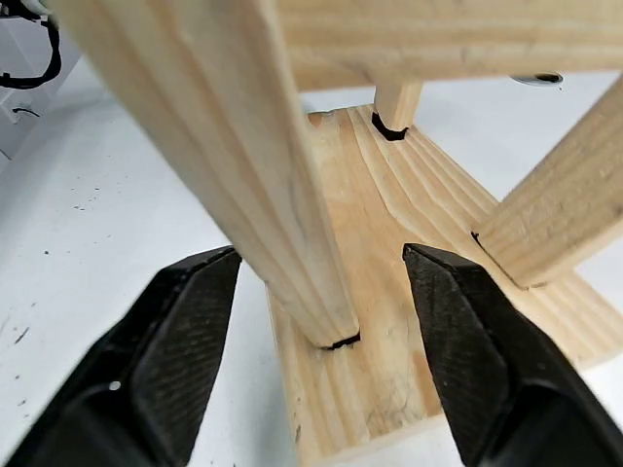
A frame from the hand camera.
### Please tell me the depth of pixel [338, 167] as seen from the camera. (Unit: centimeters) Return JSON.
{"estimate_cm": 21.8}

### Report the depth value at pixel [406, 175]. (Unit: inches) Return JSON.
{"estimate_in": 8.3}

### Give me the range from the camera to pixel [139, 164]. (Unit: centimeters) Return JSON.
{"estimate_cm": 26.0}

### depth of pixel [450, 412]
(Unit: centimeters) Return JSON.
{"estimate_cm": 6.7}

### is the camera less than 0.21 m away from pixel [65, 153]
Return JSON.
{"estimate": false}

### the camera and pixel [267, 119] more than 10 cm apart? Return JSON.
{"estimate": false}

